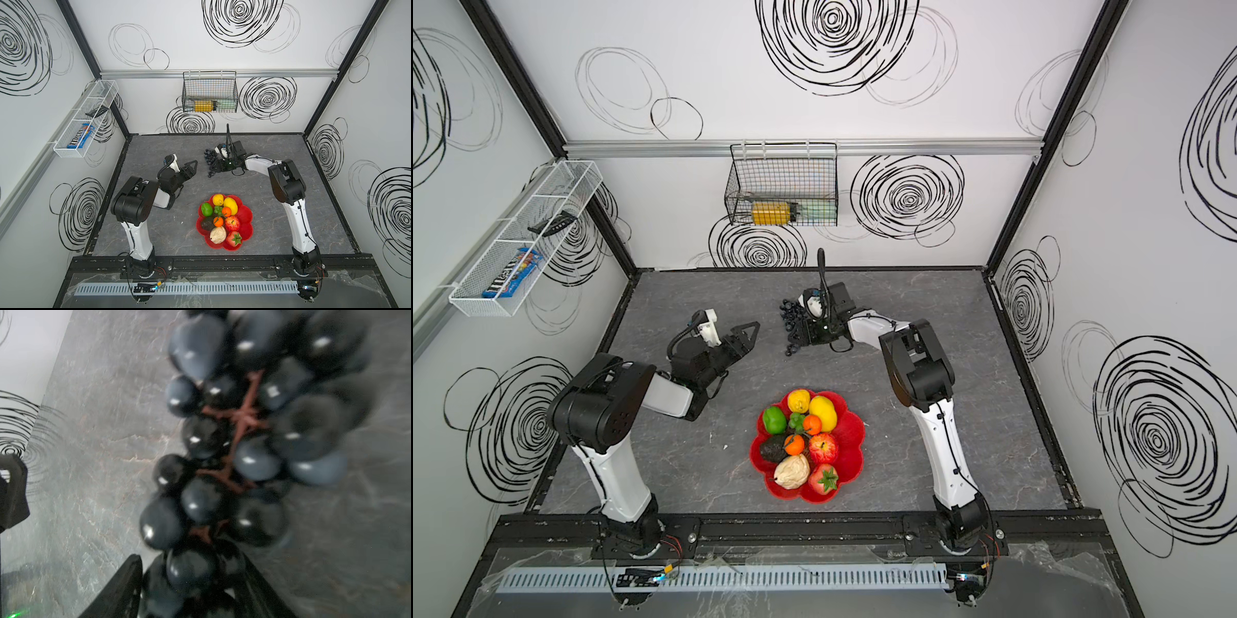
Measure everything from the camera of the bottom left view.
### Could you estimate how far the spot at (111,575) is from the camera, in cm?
15.3 centimeters

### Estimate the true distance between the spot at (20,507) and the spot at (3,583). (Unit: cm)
39.8 centimeters

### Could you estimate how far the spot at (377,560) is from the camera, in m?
0.075 meters

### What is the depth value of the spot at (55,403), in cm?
31.3 centimeters

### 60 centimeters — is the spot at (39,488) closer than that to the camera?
yes

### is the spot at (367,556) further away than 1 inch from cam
yes

